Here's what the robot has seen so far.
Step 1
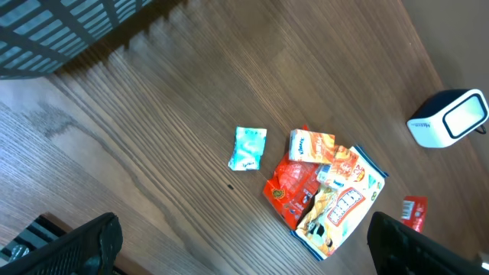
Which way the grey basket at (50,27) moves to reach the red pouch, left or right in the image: right.
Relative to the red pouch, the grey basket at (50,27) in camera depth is closer.
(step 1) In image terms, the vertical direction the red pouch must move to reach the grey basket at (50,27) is up.
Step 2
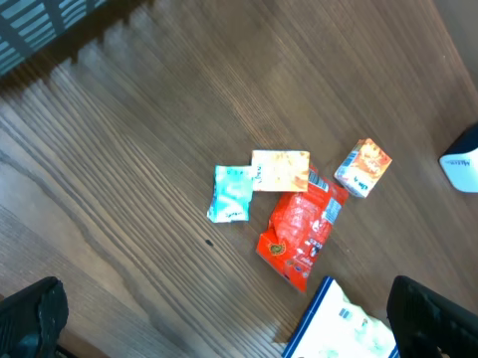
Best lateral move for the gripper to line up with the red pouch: right.
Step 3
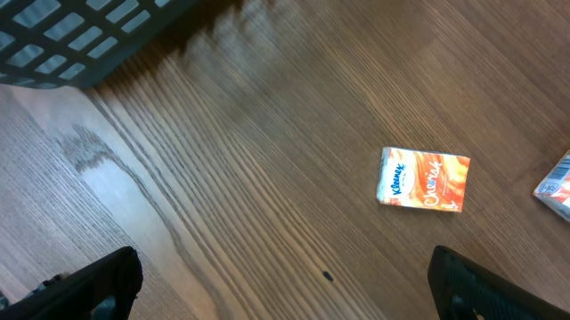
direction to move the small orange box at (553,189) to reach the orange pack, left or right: left
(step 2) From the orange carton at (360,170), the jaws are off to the left as seen in the photo.
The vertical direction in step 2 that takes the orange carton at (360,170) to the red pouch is down.
